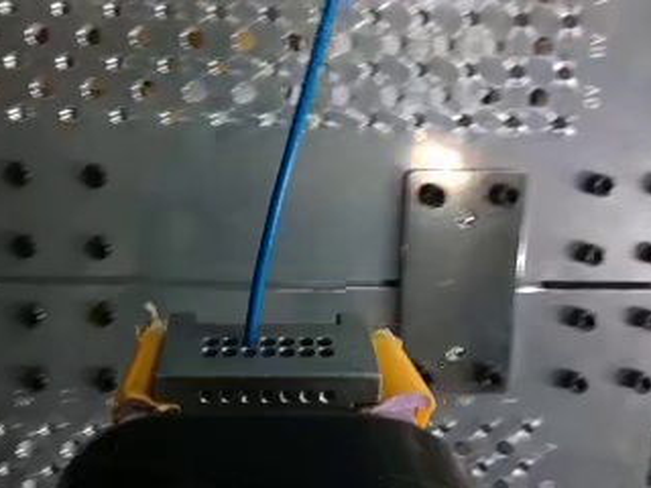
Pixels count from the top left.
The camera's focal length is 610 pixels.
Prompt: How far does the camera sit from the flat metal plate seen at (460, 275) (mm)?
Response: Approx. 263 mm

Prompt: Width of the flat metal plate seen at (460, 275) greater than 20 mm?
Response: Yep

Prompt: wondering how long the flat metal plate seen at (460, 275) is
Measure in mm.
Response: Approx. 99 mm

